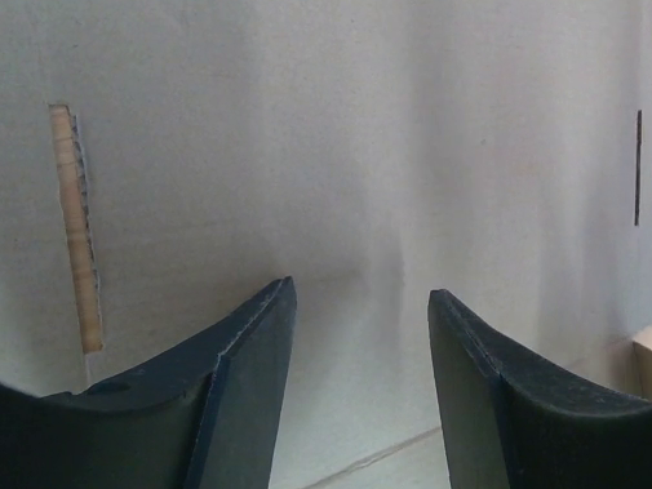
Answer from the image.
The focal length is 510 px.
<question>What depth would a depth sensor at the camera report for point 487,199? A rough figure will do. Answer in a sentence.</question>
<answer>Along the camera's viewing axis, point 487,199 is 0.19m out.</answer>
<question>Give me the range from the camera to point 111,146. A rough figure will do. Answer in a sentence.</question>
<answer>From the look of it, point 111,146 is 0.12m from the camera.</answer>
<question>how far away is point 111,146 from point 613,176
A rough figure will do. Answer in a sentence.</question>
<answer>The distance separating point 613,176 and point 111,146 is roughly 0.22m.</answer>
<question>depth from camera for point 613,176
A rough figure will do. Answer in a sentence.</question>
<answer>The camera sees point 613,176 at a depth of 0.24m.</answer>
<question>Which is nearer in depth, point 495,426 or point 284,435? Answer in a sentence.</question>
<answer>Out of point 495,426 and point 284,435, closest to the camera is point 495,426.</answer>
<question>Distance from camera to point 338,400: does it exceed 0.1m?</question>
<answer>yes</answer>
<question>From this vantage point, how far off is point 338,88? A rough figure will do. Answer in a sentence.</question>
<answer>The camera sees point 338,88 at a depth of 0.15m.</answer>
<question>Taking depth into account, what's the distance between point 495,426 and point 338,88? A rough figure will do. Answer in a sentence.</question>
<answer>The 3D distance between point 495,426 and point 338,88 comes to 0.11m.</answer>
